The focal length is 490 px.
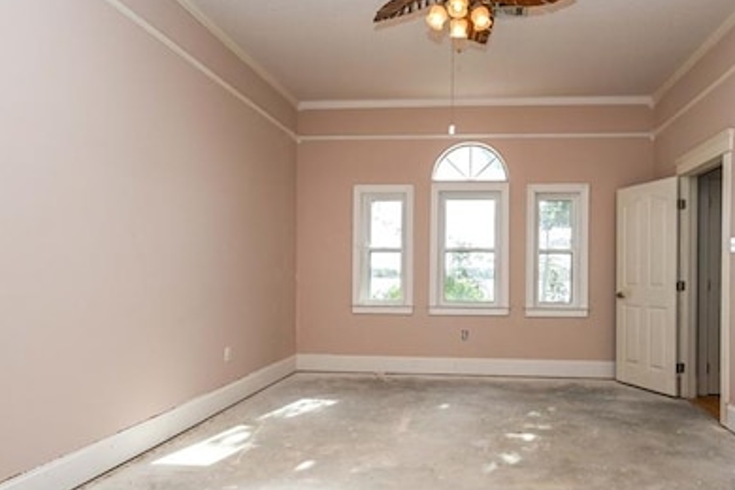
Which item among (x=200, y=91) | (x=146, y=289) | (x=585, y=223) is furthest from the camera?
(x=585, y=223)

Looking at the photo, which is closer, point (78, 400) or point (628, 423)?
point (78, 400)

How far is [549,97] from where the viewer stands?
515 cm

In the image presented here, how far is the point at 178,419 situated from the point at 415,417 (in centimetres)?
168

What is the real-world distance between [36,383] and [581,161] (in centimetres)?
491

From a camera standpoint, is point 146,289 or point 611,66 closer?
point 146,289

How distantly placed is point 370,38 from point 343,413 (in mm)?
3062

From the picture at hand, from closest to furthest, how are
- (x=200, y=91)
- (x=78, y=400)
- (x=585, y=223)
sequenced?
1. (x=78, y=400)
2. (x=200, y=91)
3. (x=585, y=223)

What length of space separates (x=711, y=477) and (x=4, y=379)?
357 centimetres

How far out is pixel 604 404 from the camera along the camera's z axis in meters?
3.91

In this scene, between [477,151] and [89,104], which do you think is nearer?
[89,104]

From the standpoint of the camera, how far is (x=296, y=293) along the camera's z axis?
18.9 feet

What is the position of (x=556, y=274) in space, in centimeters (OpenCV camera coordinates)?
(213, 33, 517)

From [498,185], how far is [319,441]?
10.9 feet

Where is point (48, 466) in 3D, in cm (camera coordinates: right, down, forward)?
(-152, 109, 263)

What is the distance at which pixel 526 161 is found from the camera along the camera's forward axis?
5.26m

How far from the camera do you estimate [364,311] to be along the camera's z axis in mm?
5577

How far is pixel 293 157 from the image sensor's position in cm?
578

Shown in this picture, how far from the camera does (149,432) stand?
332cm

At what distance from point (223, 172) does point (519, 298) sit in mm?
3179

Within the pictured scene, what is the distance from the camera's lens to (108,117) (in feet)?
10.3

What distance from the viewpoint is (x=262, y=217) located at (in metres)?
5.00

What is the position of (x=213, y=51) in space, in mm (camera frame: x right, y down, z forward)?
(-1147, -1503, 4236)
